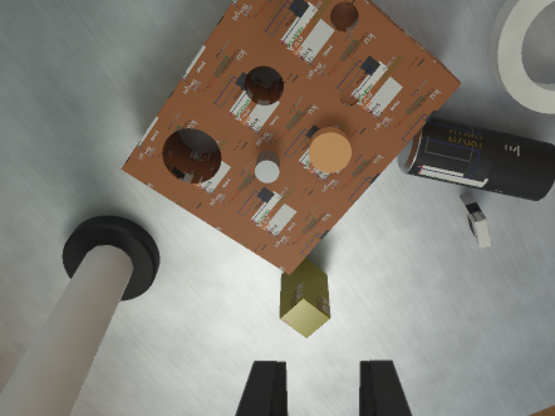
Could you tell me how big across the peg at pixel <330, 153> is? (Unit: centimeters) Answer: 3.3
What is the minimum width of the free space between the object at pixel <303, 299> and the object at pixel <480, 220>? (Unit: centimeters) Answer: 15.0
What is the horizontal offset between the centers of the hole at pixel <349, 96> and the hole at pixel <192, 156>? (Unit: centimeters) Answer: 13.3
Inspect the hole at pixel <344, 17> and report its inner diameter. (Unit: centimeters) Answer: 2.0
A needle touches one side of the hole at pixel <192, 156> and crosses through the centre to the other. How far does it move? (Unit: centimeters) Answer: 4.7
